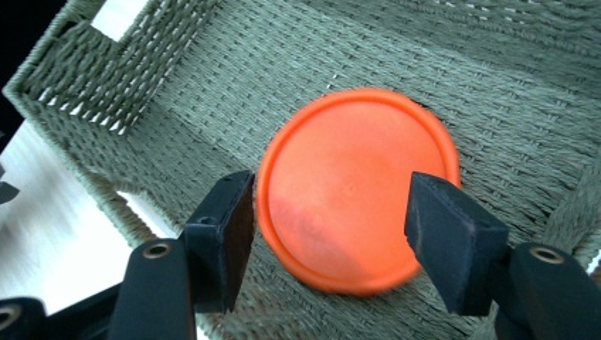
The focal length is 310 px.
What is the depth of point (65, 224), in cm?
36.7
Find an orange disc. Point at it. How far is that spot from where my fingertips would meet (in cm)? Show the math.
Where the fingertips would meet: pixel (324, 187), depth ≈ 11.2 cm
Orange disc: pixel (357, 187), depth ≈ 22.0 cm
Ahead = object depth - fingertip depth = 22.0 - 11.2 = 10.8 cm
Right of the fingertips ≈ 3.2 cm
Down from the fingertips ≈ 0.6 cm
Total distance = √(ahead² + right² + down²) = √(10.8² + 3.2² + 0.6²) = 11.3 cm
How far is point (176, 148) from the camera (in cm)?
32.3
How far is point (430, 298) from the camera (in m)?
0.200
